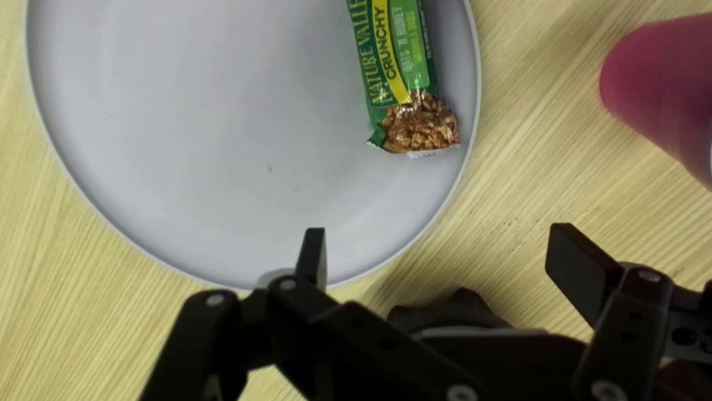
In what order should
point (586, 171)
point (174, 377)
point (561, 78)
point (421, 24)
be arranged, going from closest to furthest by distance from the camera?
point (174, 377)
point (421, 24)
point (561, 78)
point (586, 171)

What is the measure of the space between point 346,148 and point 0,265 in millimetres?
284

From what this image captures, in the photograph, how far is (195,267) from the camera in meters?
0.296

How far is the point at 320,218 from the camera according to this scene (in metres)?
0.285

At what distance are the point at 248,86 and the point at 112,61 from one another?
0.083 meters

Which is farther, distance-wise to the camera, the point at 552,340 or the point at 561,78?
the point at 561,78

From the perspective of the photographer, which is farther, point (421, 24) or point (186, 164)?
point (186, 164)

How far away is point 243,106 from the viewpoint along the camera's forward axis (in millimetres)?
257

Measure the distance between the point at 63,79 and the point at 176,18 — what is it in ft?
0.264

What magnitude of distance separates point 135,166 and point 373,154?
0.159m

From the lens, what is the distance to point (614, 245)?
11.24 inches

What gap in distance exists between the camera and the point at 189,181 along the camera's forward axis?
0.916 feet

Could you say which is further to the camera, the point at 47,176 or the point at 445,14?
the point at 47,176

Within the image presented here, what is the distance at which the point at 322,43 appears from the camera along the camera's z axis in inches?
9.43

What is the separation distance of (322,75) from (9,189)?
0.238 m

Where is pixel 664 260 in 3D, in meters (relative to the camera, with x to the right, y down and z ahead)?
(0.218, 0.042, 0.288)

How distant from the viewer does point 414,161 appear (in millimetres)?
262

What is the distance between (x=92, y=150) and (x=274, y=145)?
0.119 metres

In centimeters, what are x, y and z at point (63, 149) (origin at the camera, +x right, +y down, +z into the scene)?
(-18.6, -3.2, 26.3)

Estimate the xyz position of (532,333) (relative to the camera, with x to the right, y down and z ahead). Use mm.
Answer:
(40, 30, 94)

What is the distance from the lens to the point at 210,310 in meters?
0.102

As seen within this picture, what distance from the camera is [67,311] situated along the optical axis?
0.333 meters

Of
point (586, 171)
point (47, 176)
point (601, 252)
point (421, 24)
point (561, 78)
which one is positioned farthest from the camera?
point (47, 176)
